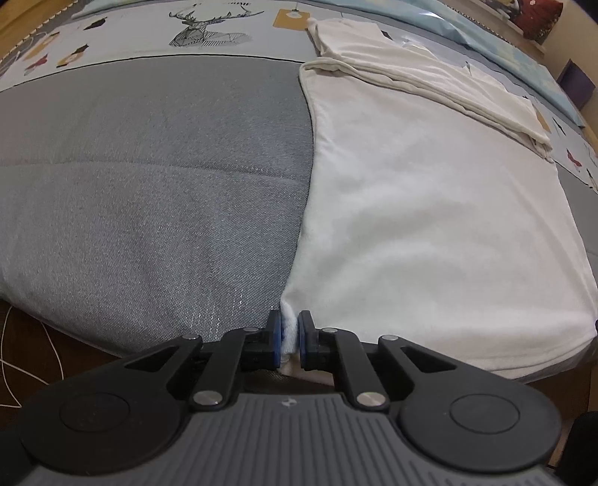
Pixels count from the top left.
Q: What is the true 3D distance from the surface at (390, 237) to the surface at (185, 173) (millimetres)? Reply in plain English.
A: The distance of the surface at (390, 237) from the surface at (185, 173) is about 169 mm.
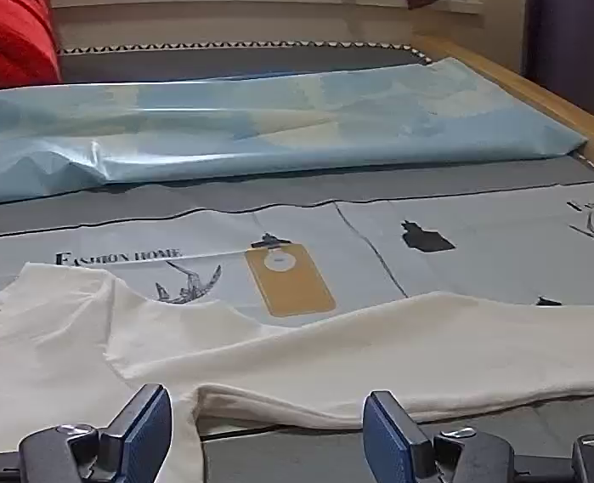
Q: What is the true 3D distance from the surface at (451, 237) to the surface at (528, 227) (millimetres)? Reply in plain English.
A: The distance of the surface at (451, 237) from the surface at (528, 227) is about 108 mm.
